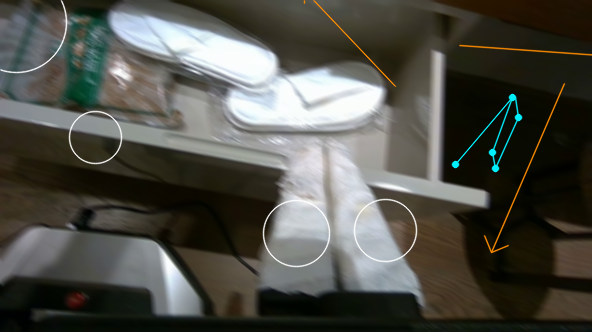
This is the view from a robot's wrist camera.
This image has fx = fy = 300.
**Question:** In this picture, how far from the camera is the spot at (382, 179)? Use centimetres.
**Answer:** 31.3 cm

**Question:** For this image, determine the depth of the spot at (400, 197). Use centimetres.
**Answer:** 34.2 cm

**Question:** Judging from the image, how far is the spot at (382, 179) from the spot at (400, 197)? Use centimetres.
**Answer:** 4.5 cm

